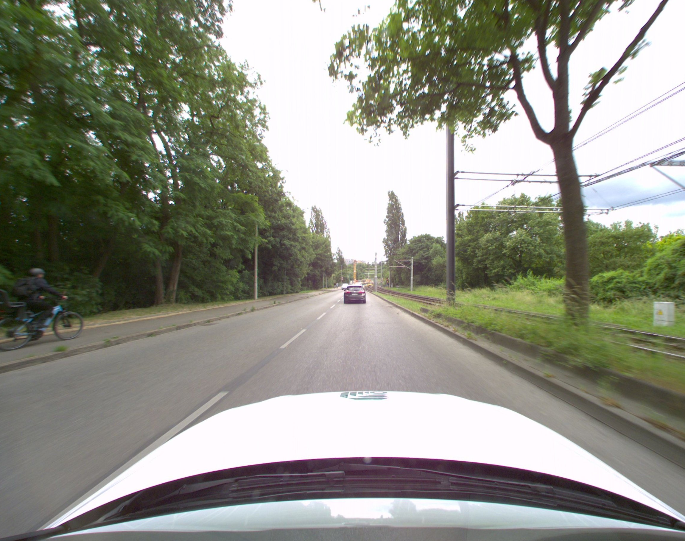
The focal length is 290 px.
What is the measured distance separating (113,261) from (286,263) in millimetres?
16948

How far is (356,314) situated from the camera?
15.0 metres

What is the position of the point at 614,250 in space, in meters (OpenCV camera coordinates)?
(27.99, -1.99, 28.09)

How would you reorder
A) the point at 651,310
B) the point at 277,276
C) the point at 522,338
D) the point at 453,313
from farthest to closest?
the point at 277,276 → the point at 651,310 → the point at 453,313 → the point at 522,338

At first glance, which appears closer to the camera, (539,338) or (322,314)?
(539,338)

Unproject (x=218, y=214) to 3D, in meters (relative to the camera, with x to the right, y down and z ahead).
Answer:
(-6.42, -2.84, 15.58)

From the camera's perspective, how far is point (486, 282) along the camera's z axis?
40.5 meters

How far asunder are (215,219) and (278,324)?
22.5ft

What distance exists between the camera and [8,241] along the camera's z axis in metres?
11.5

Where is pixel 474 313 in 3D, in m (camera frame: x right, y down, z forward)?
(4.30, 1.39, 9.05)

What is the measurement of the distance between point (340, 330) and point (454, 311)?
13.5 feet

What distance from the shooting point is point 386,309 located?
17.8 meters

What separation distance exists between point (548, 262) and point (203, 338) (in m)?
38.1

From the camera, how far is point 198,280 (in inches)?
720

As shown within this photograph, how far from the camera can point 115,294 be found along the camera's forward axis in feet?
50.4

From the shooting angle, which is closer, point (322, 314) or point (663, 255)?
point (322, 314)

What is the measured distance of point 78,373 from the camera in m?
5.53

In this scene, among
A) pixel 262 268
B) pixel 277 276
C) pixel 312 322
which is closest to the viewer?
pixel 312 322

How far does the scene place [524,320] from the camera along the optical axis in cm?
550

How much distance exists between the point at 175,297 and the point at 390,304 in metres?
14.1

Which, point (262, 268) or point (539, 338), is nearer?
point (539, 338)

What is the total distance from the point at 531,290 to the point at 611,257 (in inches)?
1355

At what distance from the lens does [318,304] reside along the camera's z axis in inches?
914
